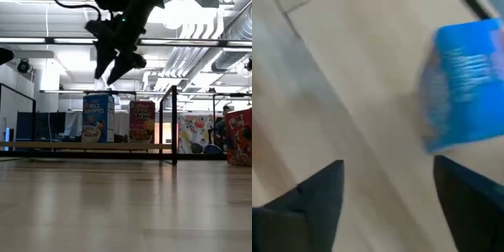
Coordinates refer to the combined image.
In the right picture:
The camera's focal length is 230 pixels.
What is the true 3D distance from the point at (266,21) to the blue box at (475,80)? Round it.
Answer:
Just about 33 cm.
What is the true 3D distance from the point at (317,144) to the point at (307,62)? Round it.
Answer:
Just about 12 cm.
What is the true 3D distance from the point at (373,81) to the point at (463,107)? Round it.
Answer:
Just about 15 cm.
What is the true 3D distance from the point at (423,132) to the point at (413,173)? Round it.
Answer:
Just about 4 cm.
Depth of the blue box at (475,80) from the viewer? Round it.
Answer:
Estimated at 12 cm.
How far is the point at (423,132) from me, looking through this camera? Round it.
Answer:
I'd estimate 25 cm.
